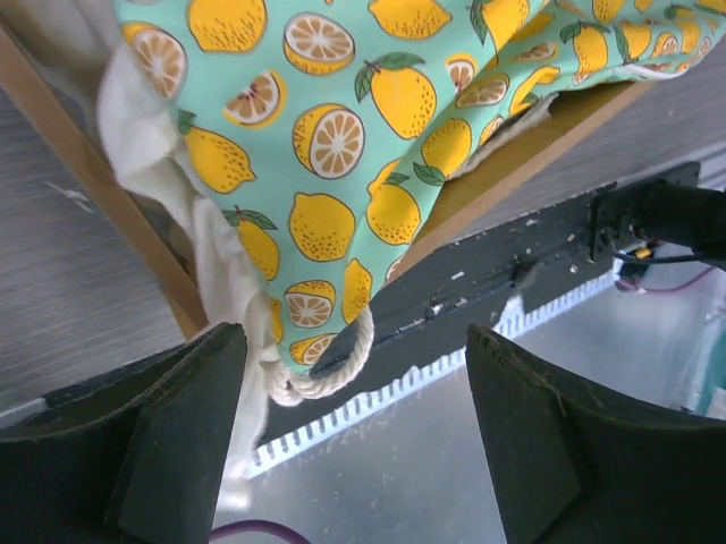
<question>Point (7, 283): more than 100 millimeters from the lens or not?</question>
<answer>Yes</answer>
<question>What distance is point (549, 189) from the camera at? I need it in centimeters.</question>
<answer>40.7 centimeters</answer>
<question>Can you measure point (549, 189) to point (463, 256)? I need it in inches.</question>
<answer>4.4 inches</answer>
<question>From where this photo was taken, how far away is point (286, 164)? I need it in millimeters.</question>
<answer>127 millimeters</answer>
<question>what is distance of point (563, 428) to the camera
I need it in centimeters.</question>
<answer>7.6 centimeters</answer>
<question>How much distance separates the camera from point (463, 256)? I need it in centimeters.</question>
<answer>37.7 centimeters</answer>
